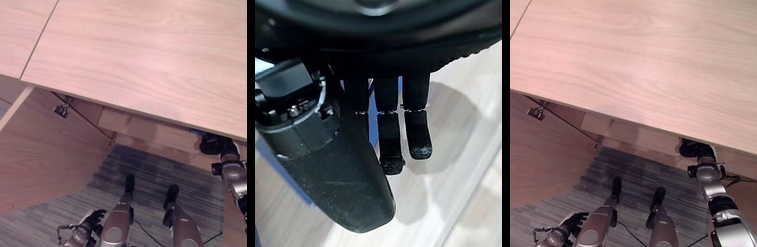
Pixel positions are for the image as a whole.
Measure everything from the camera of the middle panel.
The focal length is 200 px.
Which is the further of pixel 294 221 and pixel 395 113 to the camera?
pixel 294 221

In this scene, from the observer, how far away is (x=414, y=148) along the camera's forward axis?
12.6cm

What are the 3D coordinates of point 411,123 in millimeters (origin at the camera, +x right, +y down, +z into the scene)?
(21, 0, 132)

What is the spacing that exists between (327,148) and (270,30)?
0.104 ft

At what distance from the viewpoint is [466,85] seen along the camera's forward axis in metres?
0.165

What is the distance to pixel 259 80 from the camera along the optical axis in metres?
0.050

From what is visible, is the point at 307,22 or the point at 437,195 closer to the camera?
the point at 307,22

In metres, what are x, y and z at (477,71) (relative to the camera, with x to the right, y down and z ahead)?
(0.076, -0.040, 0.165)

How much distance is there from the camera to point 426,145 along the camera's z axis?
12.6cm

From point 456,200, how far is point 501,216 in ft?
1.186

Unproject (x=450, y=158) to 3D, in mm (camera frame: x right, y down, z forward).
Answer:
(51, 25, 147)

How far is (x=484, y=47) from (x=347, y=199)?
64 mm

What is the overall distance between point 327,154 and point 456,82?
0.143 meters

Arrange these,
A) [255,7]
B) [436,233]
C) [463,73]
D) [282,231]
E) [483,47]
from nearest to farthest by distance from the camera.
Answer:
[255,7], [483,47], [436,233], [463,73], [282,231]

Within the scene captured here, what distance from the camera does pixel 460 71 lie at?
0.566 feet

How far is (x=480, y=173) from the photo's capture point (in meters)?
0.135

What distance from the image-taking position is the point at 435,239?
5.17 inches

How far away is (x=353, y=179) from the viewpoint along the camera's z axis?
0.065 metres

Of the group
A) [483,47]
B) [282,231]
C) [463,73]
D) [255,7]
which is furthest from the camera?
[282,231]

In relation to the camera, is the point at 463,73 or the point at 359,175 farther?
the point at 463,73

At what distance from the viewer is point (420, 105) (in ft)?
0.430

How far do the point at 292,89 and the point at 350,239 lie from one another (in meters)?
0.157

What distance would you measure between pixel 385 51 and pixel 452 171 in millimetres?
114
